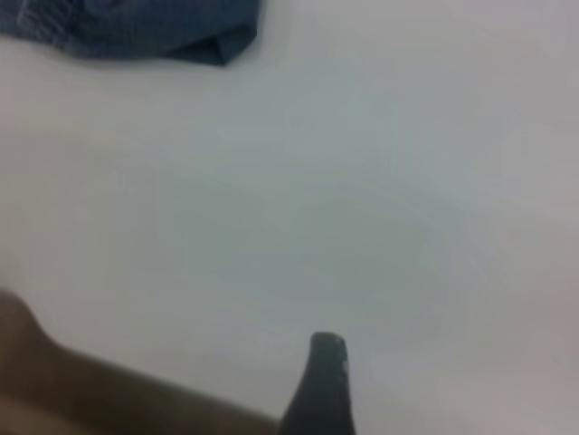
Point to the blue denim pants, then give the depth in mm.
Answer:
(153,26), 501 mm

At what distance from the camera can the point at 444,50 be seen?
53.0 cm

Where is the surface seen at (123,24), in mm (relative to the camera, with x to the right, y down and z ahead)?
(-145, -179, 500)

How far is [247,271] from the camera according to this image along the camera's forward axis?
0.423 m

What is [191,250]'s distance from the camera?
1.409 ft

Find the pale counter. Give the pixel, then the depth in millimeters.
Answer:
(363, 181), 460 millimeters

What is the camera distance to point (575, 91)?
1.673 ft

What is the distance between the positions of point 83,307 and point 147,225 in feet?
0.256

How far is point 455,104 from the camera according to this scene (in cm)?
50.0

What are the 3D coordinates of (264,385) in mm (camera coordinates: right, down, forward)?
(-14, 113, 383)

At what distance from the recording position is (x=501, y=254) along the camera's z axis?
17.06 inches

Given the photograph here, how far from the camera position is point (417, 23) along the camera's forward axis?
545mm

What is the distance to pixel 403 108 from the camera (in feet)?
1.629

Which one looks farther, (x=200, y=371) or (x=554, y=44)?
(x=554, y=44)

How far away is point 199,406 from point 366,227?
18.5cm

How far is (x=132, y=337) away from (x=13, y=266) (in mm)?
110
